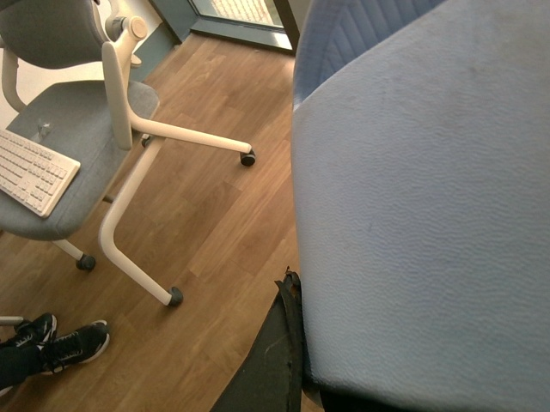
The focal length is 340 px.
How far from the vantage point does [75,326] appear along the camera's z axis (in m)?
1.05

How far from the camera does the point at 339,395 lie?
0.07 m

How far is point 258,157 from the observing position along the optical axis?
3.587 feet

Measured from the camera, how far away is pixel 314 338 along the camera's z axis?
0.240 feet

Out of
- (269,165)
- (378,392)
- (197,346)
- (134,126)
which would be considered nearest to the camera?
(378,392)

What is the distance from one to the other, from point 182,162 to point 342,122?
1.20 metres

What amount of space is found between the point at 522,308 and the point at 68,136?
0.86m

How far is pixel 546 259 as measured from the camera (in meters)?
0.06

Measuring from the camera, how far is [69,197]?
64.5 cm

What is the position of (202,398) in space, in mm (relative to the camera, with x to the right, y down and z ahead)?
(-169, 442, 799)

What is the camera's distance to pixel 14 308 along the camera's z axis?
3.935ft

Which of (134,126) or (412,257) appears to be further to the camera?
(134,126)

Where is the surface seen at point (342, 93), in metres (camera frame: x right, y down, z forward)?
(0.014, -0.025, 0.073)

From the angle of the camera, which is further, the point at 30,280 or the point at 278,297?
the point at 30,280

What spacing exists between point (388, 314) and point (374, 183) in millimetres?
24

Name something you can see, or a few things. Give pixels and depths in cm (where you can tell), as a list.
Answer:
- office chair (86, 111)
- keyboard (30, 172): 71.5 cm

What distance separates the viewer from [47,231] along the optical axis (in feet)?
2.08

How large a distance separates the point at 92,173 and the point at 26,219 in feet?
0.49
